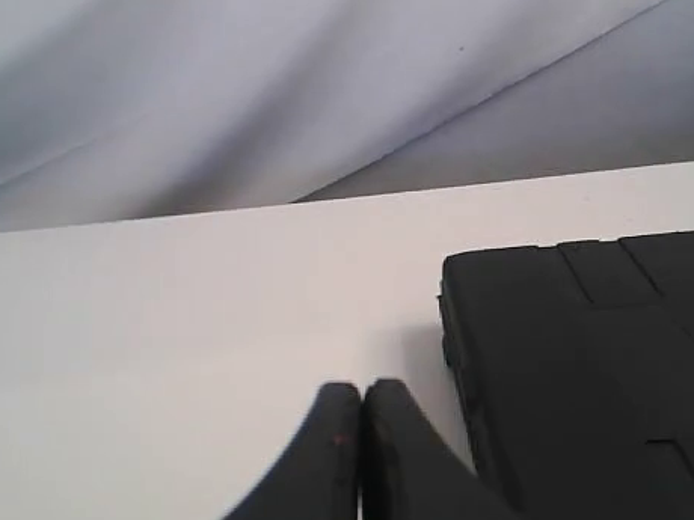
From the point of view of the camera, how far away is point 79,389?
0.472 m

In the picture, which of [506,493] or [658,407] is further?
[658,407]

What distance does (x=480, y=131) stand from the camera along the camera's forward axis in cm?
95.0

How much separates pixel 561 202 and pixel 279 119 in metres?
0.400

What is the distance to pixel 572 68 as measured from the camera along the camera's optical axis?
92.1cm

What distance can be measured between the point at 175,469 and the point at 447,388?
0.159 metres

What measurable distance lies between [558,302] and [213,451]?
20.6cm

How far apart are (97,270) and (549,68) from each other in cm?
59.9

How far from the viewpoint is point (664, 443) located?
0.996ft

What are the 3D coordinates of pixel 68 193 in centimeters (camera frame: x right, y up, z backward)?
(-34.6, 8.2, -93.3)

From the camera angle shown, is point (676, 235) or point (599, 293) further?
point (676, 235)

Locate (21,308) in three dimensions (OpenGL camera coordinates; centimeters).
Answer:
(-24.8, -3.7, -57.3)

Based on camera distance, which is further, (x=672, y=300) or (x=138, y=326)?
(x=138, y=326)

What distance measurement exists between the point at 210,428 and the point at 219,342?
0.288 ft

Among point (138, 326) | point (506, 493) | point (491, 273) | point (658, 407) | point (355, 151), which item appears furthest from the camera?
point (355, 151)

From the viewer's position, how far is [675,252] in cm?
44.2

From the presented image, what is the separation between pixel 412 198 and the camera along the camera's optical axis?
68.7 cm

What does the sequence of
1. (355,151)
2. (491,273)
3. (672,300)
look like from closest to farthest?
(672,300) < (491,273) < (355,151)

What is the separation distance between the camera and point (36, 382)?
1.592ft

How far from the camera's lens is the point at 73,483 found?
398 mm

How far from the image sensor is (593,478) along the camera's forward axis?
29.0 cm

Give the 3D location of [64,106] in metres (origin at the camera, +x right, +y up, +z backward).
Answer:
(-0.332, 0.181, -0.883)

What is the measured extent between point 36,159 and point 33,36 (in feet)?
0.474
